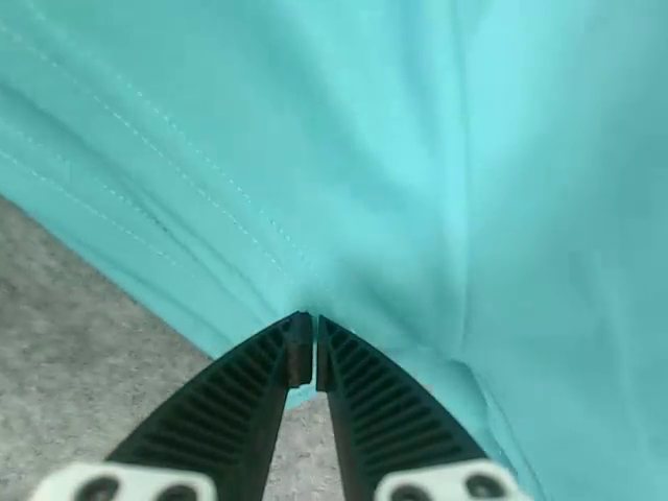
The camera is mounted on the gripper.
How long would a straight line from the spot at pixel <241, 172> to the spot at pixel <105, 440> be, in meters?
0.124 meters

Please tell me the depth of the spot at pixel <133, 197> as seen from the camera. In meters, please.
0.120 meters

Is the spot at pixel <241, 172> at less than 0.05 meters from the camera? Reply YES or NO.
NO

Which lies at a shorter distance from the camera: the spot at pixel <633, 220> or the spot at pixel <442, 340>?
the spot at pixel <633, 220>

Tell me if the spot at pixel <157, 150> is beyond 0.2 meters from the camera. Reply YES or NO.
NO

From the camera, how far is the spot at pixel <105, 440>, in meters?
0.175 meters

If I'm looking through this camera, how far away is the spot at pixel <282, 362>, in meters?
0.111 meters

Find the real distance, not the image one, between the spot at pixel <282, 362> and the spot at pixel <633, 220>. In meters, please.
0.094 meters

